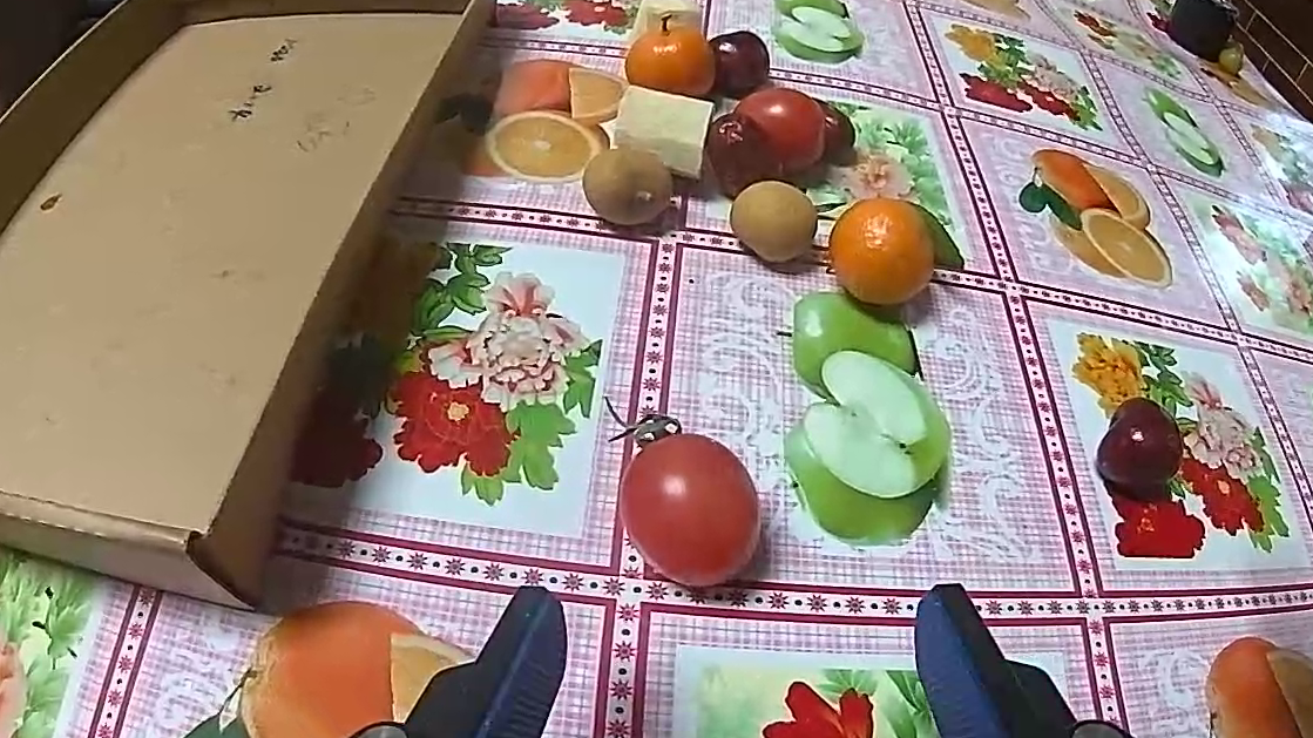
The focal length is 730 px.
> If a scanner read this picture from top to bottom, which of the red tomato near <687, 496> or the orange near <881, 258> would get scanned last?
(A) the red tomato (B) the orange
A
> Would the NumPy slice img[:, img.shape[1] // 2:] include the part of the cardboard box near <243, 201>?
(A) yes (B) no
B
